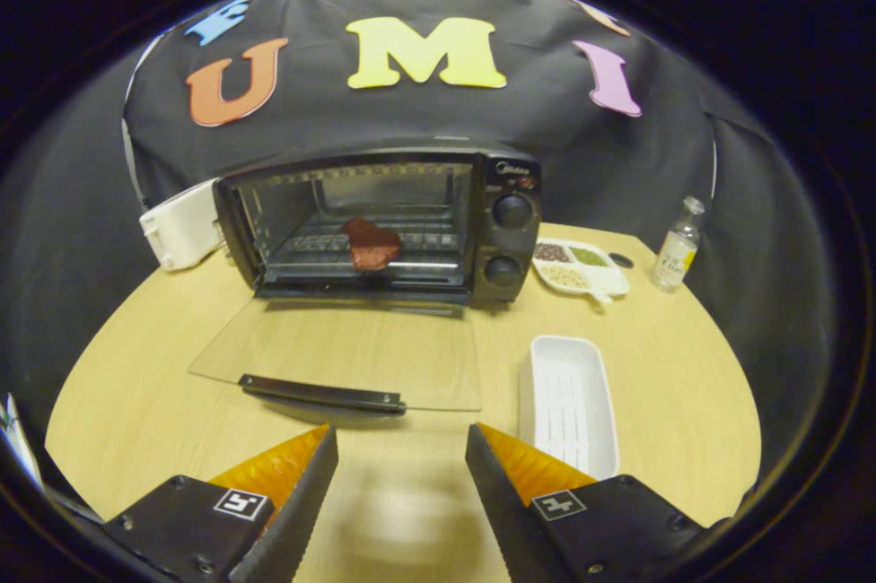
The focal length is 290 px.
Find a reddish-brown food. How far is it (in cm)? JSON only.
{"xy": [370, 244], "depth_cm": 32.9}
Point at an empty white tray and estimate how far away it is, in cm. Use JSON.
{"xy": [567, 403], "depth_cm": 21.3}
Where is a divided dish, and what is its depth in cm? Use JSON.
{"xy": [580, 266], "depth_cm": 38.0}
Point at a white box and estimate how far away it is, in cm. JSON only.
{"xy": [181, 228], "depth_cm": 40.1}
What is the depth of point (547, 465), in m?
0.094
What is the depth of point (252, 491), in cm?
7.4
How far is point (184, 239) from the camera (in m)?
0.417
